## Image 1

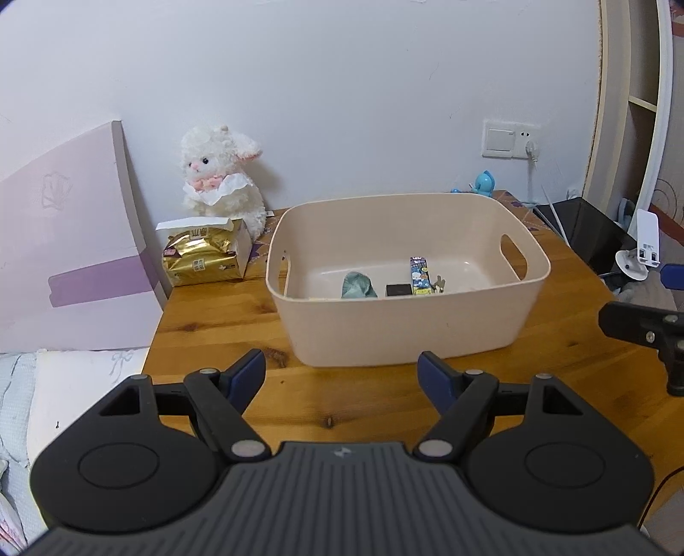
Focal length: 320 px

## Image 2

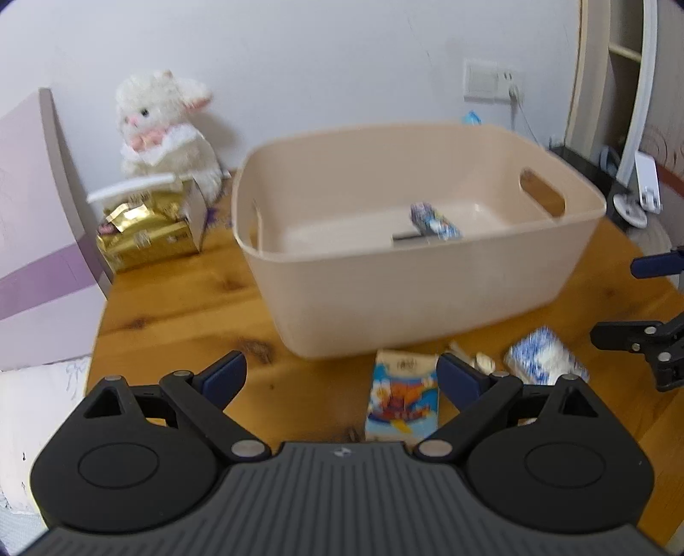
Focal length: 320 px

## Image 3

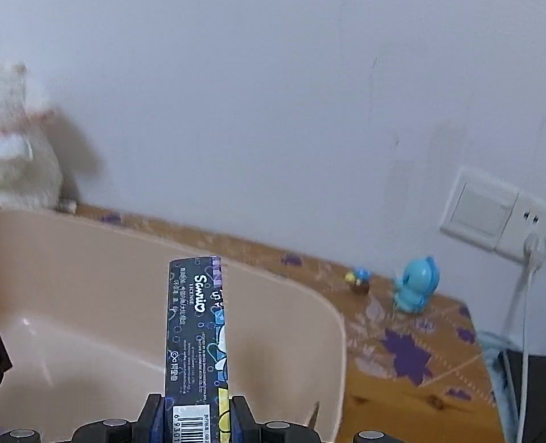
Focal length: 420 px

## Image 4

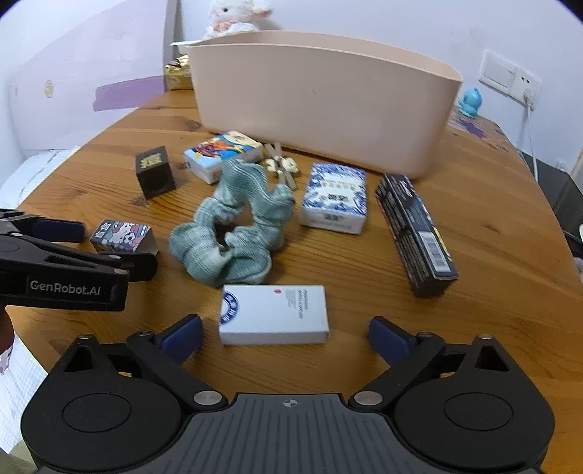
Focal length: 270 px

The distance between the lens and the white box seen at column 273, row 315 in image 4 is 14.5 cm.
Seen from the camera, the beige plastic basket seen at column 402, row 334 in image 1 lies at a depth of 29.9 cm.
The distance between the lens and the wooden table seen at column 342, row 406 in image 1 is 31.6 cm.
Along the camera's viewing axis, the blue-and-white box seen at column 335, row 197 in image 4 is 19.7 cm out.
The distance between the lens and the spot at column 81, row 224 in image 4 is 18.7 cm.
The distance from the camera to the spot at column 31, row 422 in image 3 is 25.4 cm.
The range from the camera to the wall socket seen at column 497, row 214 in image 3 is 50.5 cm.
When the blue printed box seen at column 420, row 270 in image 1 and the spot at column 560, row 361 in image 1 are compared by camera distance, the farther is the blue printed box seen at column 420, row 270 in image 1.
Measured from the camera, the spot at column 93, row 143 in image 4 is 32.5 cm away.
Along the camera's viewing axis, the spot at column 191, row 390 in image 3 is 12.5 cm out.
